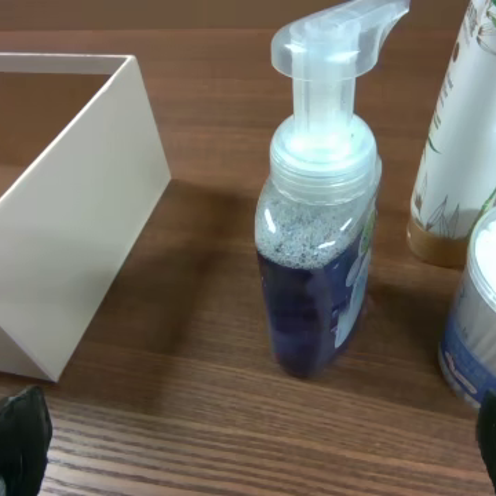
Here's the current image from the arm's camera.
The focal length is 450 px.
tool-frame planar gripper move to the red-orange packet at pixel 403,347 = red-orange packet not visible
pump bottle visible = yes
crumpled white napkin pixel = not in view
